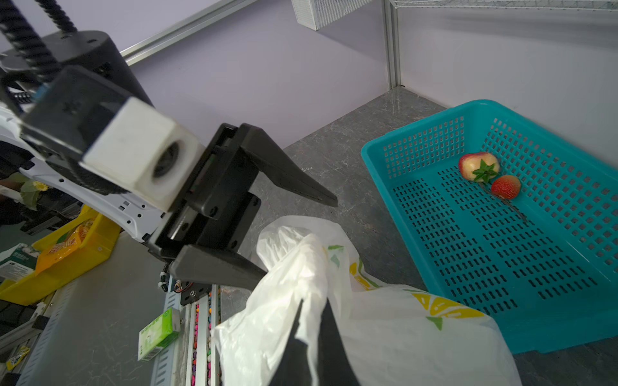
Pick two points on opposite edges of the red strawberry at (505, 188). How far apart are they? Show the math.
Real size ≈ 3.8 cm
Opposite edges: (504, 198), (507, 175)
Apparent size = √((507 - 504)² + (198 - 175)²) = 23 px
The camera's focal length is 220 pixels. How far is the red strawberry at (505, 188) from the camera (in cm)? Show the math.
Distance from the camera = focal length · real size / apparent size = 220 · 3.8 / 23 = 36.3 cm
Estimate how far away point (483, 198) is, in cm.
40.2
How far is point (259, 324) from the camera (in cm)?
10.6
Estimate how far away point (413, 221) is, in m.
0.42
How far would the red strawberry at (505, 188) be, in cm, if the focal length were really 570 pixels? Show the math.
Distance from the camera = focal length · real size / apparent size = 570 · 3.8 / 23 = 94.2 cm
